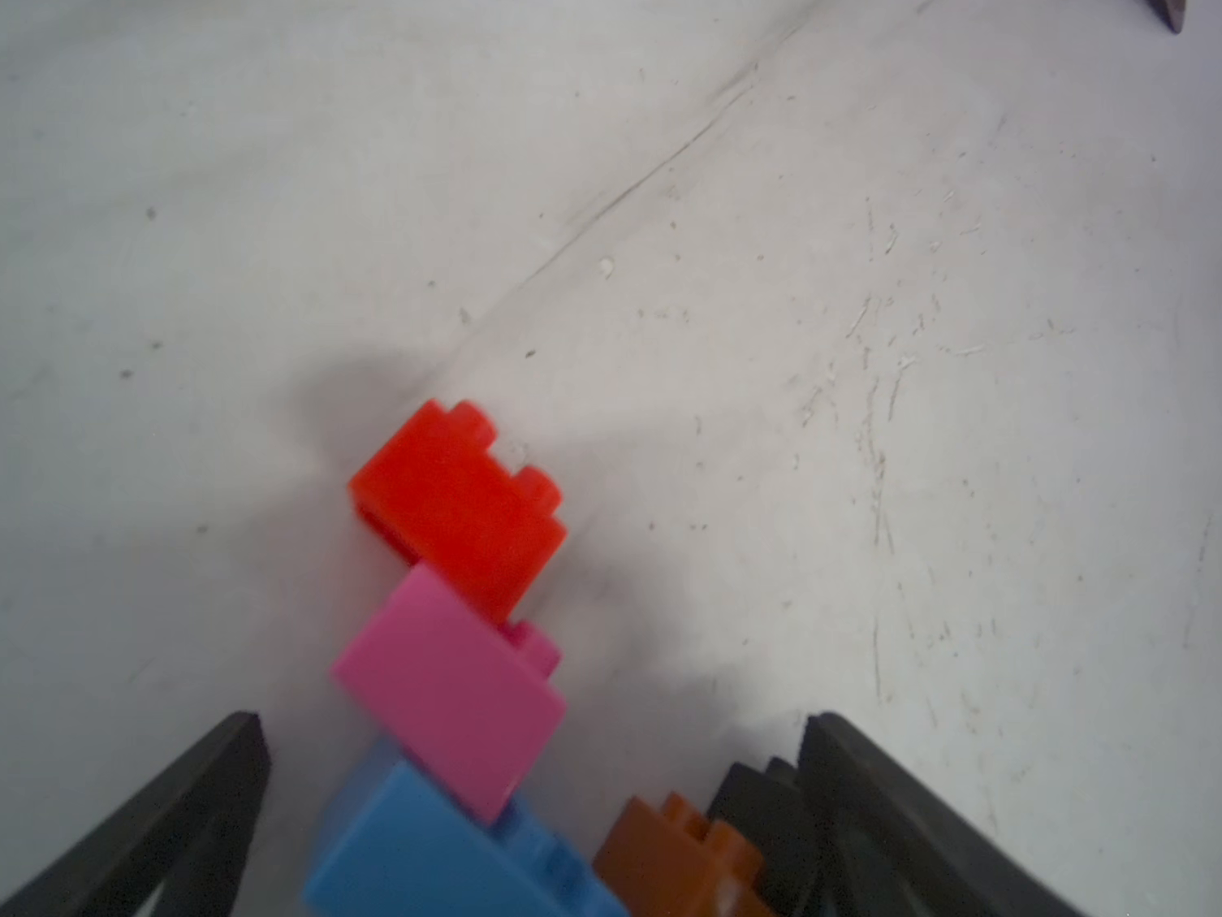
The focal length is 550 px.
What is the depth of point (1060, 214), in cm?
20.8
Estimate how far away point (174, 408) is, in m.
0.11
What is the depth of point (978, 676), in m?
0.15
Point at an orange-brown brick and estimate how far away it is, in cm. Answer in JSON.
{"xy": [680, 871], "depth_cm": 9.5}
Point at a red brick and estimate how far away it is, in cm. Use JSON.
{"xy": [462, 508], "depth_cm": 9.1}
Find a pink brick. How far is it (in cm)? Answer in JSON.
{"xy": [450, 690], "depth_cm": 8.0}
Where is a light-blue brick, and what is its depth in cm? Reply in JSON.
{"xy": [450, 857], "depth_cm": 7.5}
